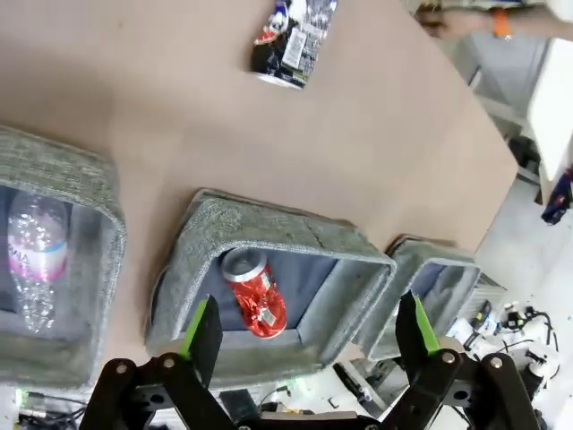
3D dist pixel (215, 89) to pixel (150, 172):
9.5 cm.
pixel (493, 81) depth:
143.2 cm.
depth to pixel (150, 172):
27.5 cm.
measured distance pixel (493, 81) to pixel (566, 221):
199.7 cm.
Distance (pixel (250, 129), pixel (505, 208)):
346.4 cm.
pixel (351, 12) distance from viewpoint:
28.7 cm.
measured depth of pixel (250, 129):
30.5 cm.
